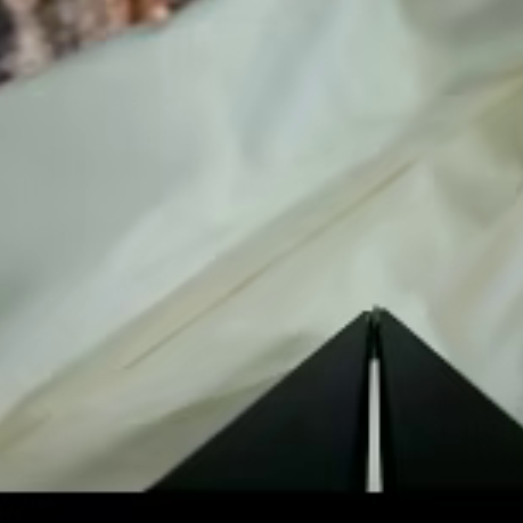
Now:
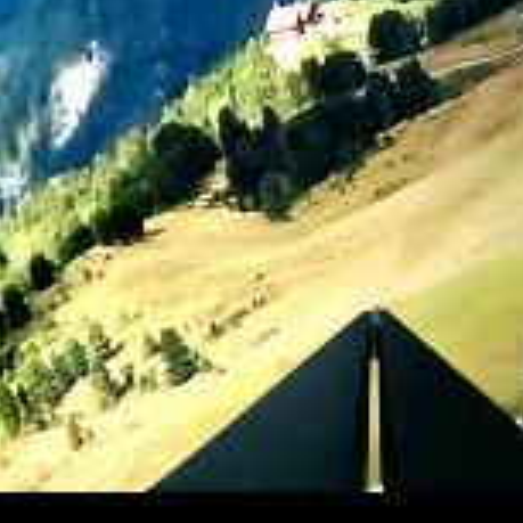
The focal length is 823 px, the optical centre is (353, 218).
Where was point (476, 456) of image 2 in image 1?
on the gripper
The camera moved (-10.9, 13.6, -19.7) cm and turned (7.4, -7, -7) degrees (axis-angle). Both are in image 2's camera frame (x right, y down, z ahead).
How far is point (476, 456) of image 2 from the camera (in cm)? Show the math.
In image 1: it moves with the camera, so can't triangulate
Depth by eye ~ 11.2 cm
